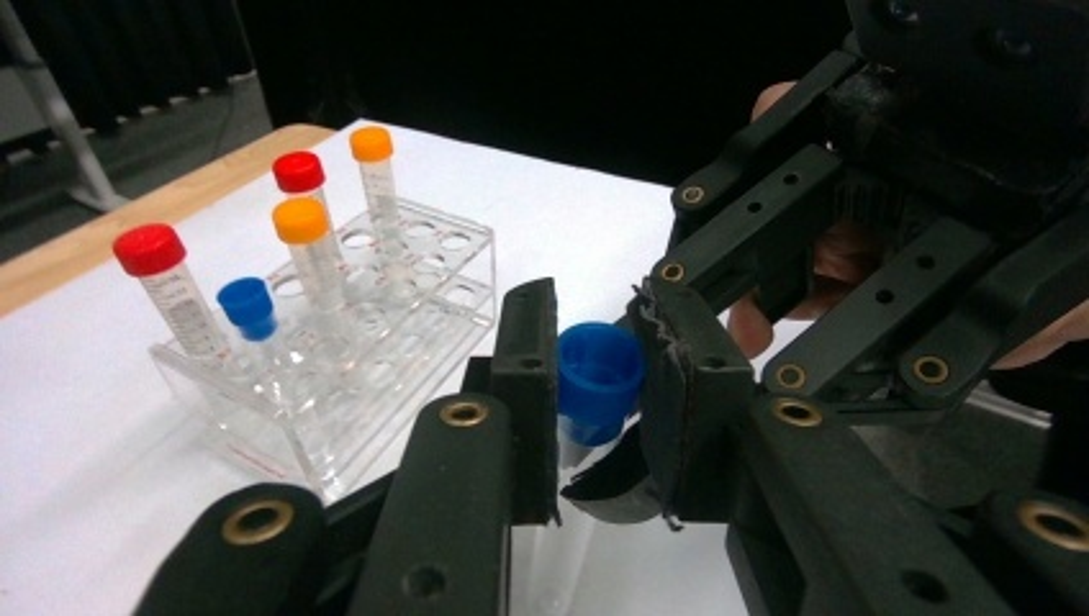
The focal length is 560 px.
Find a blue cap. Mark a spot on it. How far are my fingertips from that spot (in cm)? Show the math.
Where the fingertips would meet: at (592, 345), depth ≈ 11.4 cm
Blue cap: at (242, 299), depth ≈ 19.6 cm
Forward = object depth − fingertip depth = 19.6 − 11.4 = 8.2 cm
Right of the fingertips ≈ -11.6 cm
Down from the fingertips ≈ -1.1 cm
Total distance = √(forward² + right² + down²) = √(8.2² + (-11.6)² + (-1.1)²) = 14.2 cm
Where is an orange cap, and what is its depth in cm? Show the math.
Position in the image: (301, 222)
Opposite edges: (276, 220), (327, 220)
Apparent span = 327 − 276 = 51 px
Actual span ≈ 2.0 cm
Depth = focal length × actual span / apparent span = 560 × 2.0 / 51 = 22.0 cm
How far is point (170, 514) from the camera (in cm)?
25.6
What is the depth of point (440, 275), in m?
0.285
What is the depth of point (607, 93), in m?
0.939
